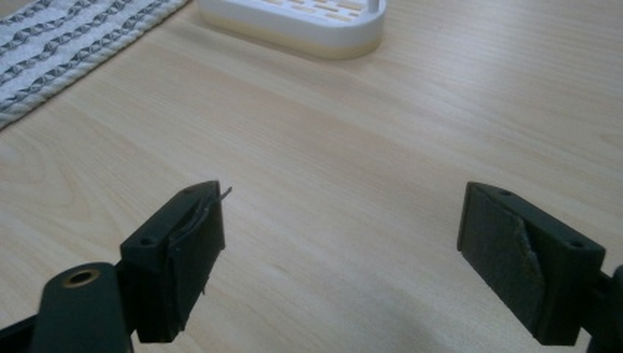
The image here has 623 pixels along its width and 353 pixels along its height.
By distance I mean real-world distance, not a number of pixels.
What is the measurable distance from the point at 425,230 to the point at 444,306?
0.034 metres

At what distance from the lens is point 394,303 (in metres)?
0.131

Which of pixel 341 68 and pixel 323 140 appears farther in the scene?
pixel 341 68

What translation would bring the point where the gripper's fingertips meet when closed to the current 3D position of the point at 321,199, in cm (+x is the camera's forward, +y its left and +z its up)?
(5.0, 0.4, -0.5)

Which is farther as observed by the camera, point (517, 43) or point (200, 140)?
point (517, 43)

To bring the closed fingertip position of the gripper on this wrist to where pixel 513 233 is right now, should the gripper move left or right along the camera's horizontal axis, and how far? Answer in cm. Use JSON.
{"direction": "right", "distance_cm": 3.9}

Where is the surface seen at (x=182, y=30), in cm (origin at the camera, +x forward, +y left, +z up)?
(26.8, 10.8, 12.3)

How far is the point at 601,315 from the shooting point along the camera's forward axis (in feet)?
0.201

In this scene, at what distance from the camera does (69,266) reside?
148 mm

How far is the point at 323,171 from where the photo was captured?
6.81 inches

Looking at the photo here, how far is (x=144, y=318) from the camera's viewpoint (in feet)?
0.216

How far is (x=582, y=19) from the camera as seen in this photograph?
0.803 feet

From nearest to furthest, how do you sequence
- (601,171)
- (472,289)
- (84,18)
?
(472,289), (601,171), (84,18)

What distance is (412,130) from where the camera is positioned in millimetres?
187

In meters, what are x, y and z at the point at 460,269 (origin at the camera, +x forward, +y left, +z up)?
(0.137, -0.065, -0.040)

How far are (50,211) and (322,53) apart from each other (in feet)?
0.629

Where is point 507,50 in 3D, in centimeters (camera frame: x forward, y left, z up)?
(22.8, -14.1, 9.0)

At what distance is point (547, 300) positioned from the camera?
0.067 meters

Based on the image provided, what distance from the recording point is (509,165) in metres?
0.168

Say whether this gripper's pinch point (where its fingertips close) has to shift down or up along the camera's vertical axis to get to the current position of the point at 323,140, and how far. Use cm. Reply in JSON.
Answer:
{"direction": "up", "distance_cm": 2.7}

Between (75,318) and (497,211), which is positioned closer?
(75,318)

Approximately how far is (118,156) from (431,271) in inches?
7.12

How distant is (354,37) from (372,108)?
0.056m

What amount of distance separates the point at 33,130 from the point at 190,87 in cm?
10.2

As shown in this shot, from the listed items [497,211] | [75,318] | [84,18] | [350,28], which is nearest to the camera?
[75,318]

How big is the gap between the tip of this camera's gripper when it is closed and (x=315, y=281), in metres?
0.047

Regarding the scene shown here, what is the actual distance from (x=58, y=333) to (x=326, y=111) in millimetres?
173
